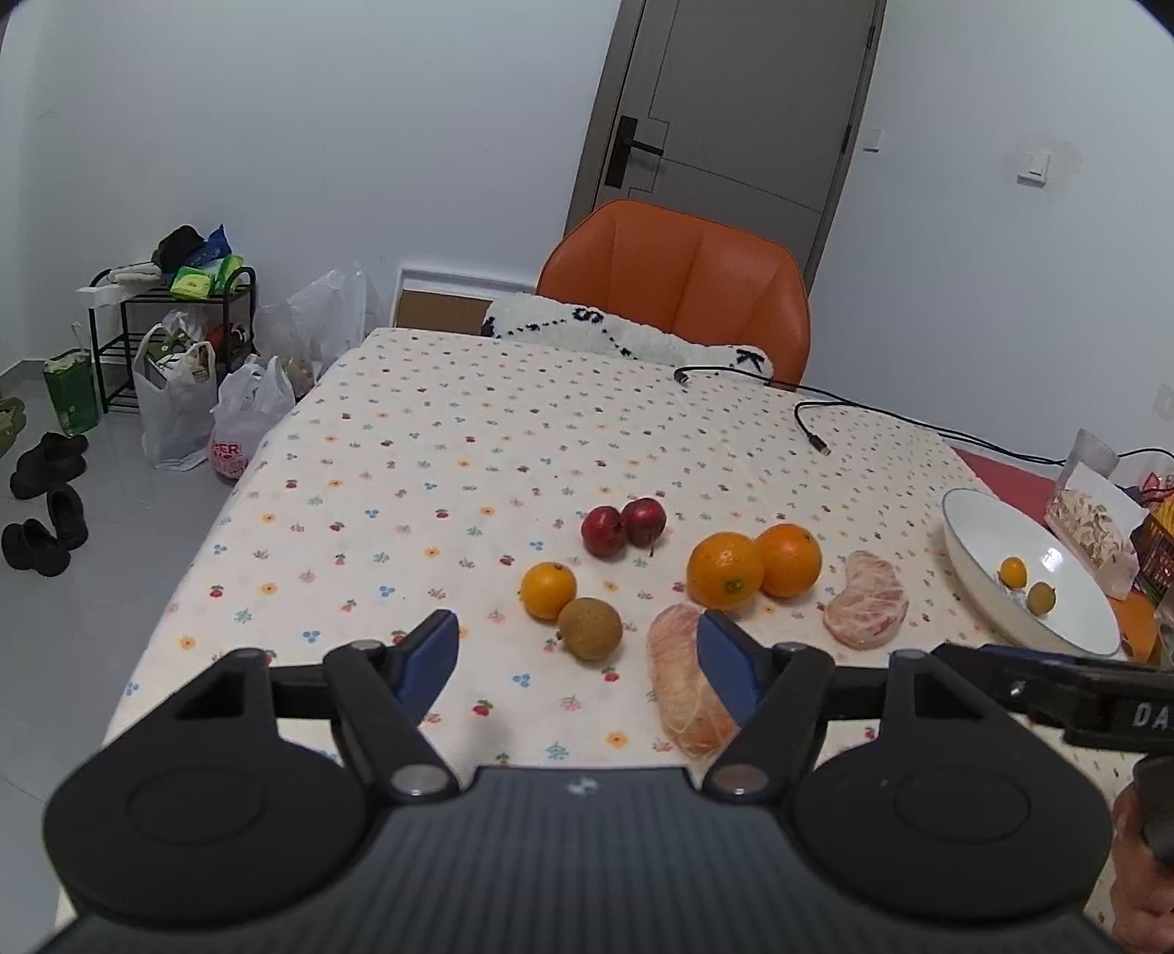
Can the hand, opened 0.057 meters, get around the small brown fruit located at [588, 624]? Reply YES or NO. YES
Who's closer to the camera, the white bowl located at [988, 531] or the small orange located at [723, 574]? The small orange
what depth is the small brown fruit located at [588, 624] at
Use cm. 21.7 centimeters
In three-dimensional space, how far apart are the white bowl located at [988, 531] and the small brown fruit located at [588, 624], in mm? 397 millimeters
